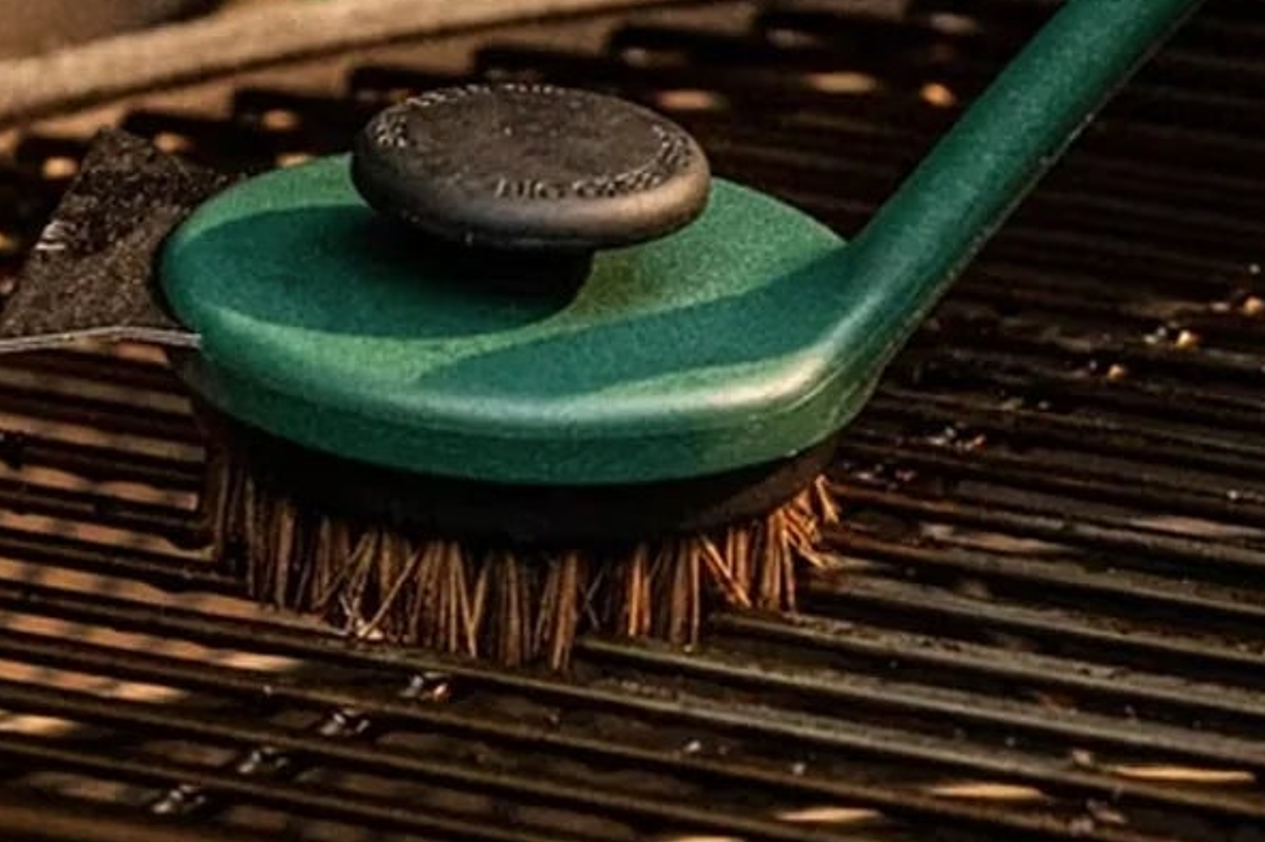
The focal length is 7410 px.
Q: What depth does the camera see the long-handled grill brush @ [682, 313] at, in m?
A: ~1.184 m.
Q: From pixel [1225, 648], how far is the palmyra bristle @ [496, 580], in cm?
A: ~11.6 cm.
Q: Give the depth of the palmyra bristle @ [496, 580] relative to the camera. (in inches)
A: ~46.4 in.
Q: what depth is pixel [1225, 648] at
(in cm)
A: ~117.9 cm.
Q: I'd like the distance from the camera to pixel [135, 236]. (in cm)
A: ~122.3 cm.
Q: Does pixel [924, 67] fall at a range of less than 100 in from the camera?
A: Yes.
